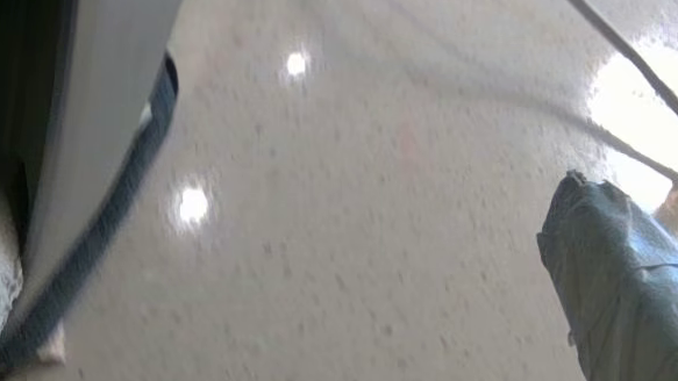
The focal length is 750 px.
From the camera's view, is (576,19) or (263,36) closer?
(263,36)

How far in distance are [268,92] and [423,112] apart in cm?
8.8

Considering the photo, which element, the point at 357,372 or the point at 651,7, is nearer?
the point at 357,372

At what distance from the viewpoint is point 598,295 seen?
0.115 metres

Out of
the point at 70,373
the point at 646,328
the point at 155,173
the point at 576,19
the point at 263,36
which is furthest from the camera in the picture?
the point at 576,19

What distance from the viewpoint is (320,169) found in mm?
352

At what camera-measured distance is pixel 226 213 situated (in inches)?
12.35

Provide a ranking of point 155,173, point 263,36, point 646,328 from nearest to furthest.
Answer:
point 646,328 < point 155,173 < point 263,36

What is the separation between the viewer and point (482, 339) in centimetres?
33.1

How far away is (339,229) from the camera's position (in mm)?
334

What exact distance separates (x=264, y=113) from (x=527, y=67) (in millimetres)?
187

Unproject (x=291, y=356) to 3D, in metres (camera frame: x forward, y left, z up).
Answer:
(0.285, 0.019, -0.063)

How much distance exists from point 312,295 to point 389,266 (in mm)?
43

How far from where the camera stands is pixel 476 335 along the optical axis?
1.088 ft

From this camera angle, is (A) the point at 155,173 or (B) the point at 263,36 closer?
(A) the point at 155,173

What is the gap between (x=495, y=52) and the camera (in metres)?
0.467

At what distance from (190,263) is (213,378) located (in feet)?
0.160

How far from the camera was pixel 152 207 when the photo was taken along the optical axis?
0.991 ft

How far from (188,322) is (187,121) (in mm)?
102

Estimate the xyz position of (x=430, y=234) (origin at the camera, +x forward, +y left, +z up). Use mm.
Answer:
(356, -40, -20)

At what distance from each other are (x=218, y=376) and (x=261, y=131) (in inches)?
4.99

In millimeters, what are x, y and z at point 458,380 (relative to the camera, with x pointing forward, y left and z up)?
(313, -47, -77)

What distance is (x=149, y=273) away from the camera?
28.3 cm
